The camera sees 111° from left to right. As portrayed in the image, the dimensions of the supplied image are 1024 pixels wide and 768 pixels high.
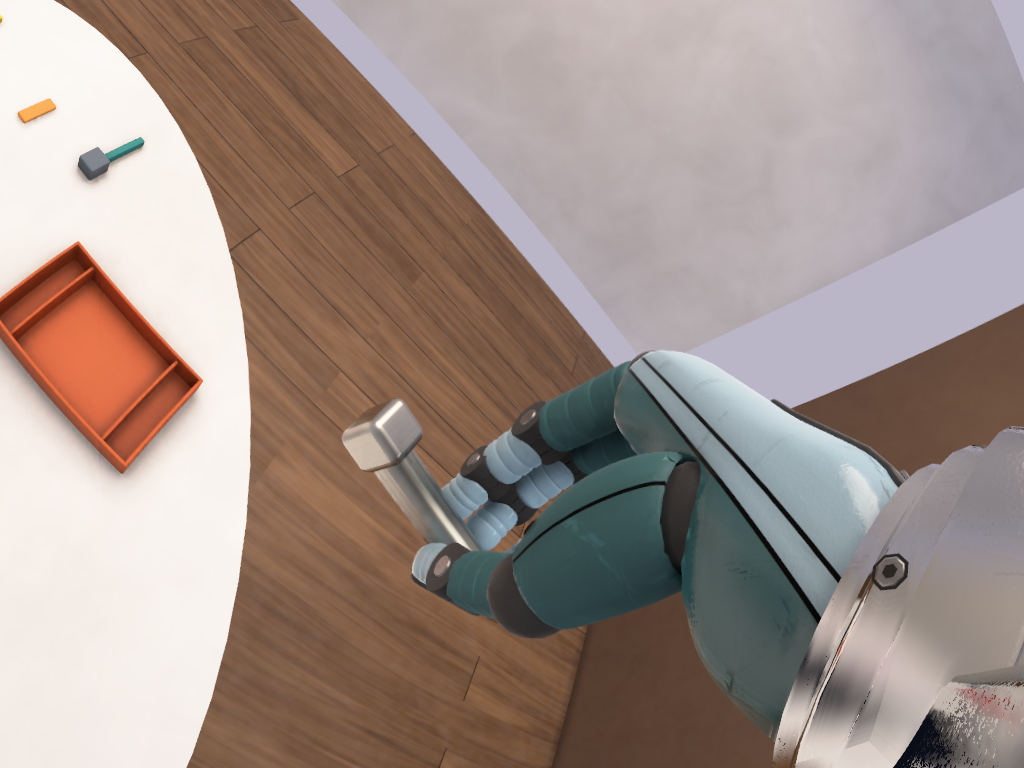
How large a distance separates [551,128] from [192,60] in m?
1.530

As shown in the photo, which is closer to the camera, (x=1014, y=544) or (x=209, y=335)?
(x=1014, y=544)

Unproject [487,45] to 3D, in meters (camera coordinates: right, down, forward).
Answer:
(-0.108, -1.497, 2.008)

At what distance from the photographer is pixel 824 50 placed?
5.243 feet

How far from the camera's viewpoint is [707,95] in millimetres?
1897

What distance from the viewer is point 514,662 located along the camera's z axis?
1.398 m

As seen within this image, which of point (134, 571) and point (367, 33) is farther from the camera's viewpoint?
point (367, 33)

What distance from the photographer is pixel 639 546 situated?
76 mm

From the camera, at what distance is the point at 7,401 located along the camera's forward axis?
0.235 m

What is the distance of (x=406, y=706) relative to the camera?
109.7cm

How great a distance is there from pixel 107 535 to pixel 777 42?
2.440 meters

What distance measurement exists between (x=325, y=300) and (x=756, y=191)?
1.871m

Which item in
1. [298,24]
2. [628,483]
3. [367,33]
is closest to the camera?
[628,483]

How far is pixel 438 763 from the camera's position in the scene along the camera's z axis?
3.535 feet

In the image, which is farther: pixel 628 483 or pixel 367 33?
pixel 367 33

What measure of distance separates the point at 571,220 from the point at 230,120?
63.66 inches

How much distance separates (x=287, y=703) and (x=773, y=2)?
2749 mm

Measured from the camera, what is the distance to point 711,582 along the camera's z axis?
0.211 ft

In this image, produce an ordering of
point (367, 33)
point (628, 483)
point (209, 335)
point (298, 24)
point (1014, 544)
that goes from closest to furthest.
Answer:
point (1014, 544), point (628, 483), point (209, 335), point (298, 24), point (367, 33)

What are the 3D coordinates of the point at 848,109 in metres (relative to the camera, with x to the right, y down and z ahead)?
(1.428, -1.165, 1.715)

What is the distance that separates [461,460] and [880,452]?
51.48 inches

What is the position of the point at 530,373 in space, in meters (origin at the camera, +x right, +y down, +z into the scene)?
(0.070, -0.040, 2.013)

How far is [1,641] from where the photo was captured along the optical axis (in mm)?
181
